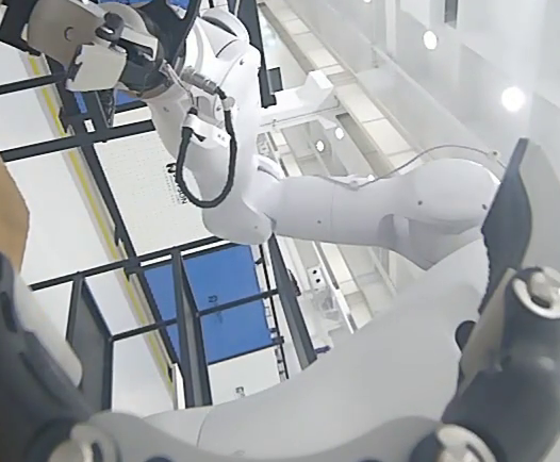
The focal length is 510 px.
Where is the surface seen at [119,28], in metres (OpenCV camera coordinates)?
(-0.097, -0.121, 0.289)

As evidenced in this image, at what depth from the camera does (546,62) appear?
16.135 ft

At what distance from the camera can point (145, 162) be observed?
3402mm

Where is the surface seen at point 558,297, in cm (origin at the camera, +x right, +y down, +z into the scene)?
(4.7, 1.1, 8.9)

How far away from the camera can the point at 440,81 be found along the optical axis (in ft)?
19.957

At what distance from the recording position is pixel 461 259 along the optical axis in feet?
1.595

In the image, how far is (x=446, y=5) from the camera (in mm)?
5536

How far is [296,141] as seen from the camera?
6.759 meters

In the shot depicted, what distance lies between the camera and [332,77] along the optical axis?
268.27 inches

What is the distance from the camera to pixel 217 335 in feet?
13.904

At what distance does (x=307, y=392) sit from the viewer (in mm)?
498

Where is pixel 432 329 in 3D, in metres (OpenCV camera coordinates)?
(0.127, 0.081, 0.451)
